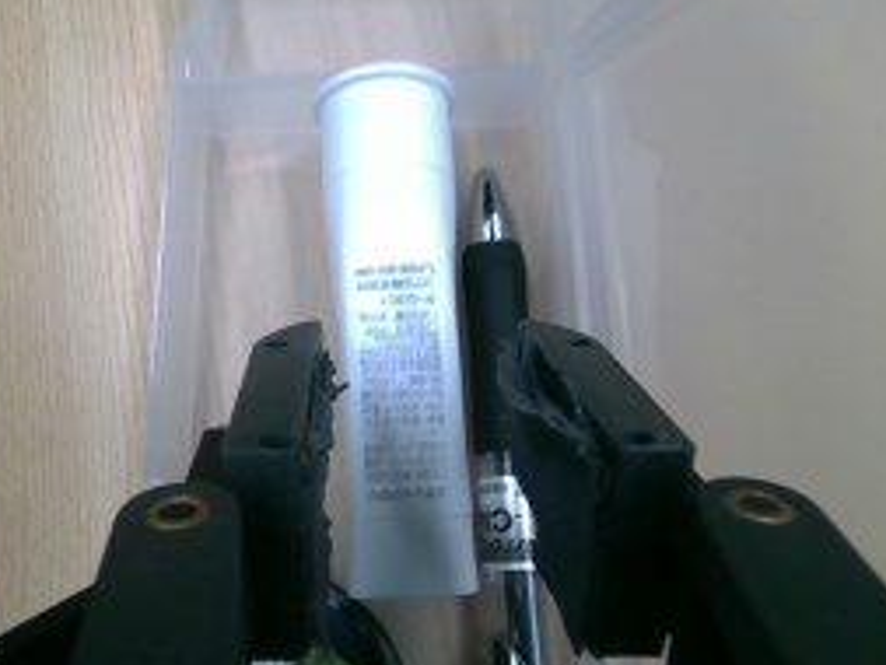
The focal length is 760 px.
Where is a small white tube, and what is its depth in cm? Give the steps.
Pixel: (386, 103)
Opposite edges: (383, 64), (411, 592)
Span in pixels = √((411 - 383)² + (592 - 64)²) = 529 px
Real span ≈ 8.8 cm
Distance = focal length × real span / span in pixels = 760 × 8.8 / 529 = 12.6 cm
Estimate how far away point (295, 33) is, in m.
0.17
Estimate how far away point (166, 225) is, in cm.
15.6
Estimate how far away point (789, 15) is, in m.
0.16
